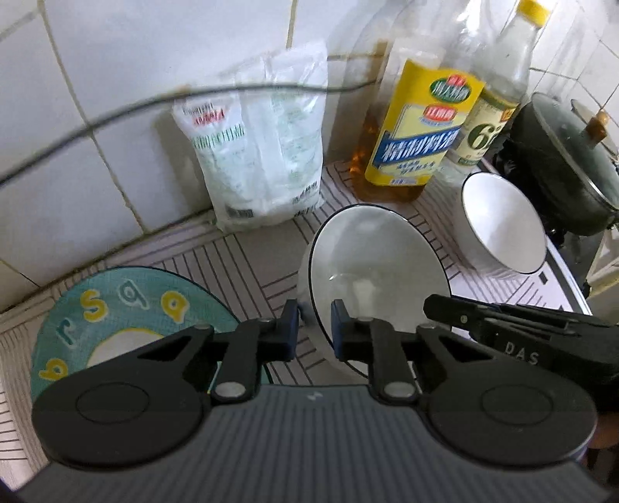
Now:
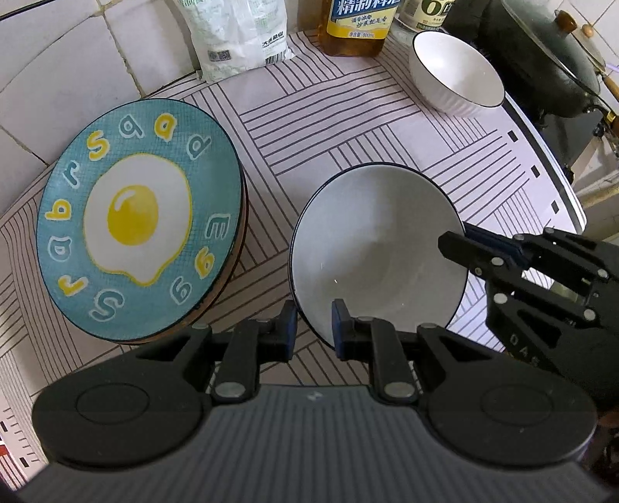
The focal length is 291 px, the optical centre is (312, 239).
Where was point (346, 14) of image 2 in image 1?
[392, 160]
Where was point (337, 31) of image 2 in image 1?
[377, 178]
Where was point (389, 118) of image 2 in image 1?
hidden
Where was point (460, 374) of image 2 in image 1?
on the gripper
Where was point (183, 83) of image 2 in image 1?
[194, 227]
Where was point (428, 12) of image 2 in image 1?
[474, 146]
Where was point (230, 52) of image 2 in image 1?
[254, 211]
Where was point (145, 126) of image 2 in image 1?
[150, 298]
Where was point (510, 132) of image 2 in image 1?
[541, 274]
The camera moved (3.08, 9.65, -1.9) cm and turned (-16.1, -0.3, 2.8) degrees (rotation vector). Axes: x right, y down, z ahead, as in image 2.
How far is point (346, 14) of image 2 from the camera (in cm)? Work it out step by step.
Match in image 1: (392, 160)
Lens distortion: too large to triangulate
Estimated depth ~ 22.9 cm
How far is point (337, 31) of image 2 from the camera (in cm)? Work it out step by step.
Match in image 1: (377, 178)
Lens distortion: too large to triangulate
Estimated depth ~ 25.4 cm
